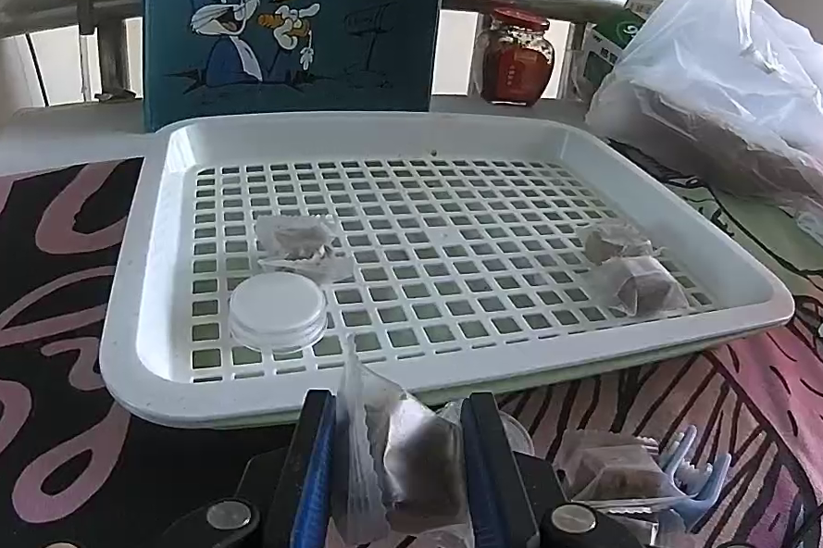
**Question:** To slide the lid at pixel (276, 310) away from the red-lidded jar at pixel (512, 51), which way should I push it, right or left, from the camera's view?
**Answer:** Left

**Question:** If a robot told to pick up whichever of the red-lidded jar or the lid is on the left grabbed the wrong one, which did it grab?
**Answer:** The red-lidded jar

**Question:** If the red-lidded jar is ranked as less distant from the camera than the lid, is that ranking correct or wrong?
**Answer:** Wrong

**Question:** If the camera were focused on the lid, would switching to the red-lidded jar mean focusing nearer?
**Answer:** No

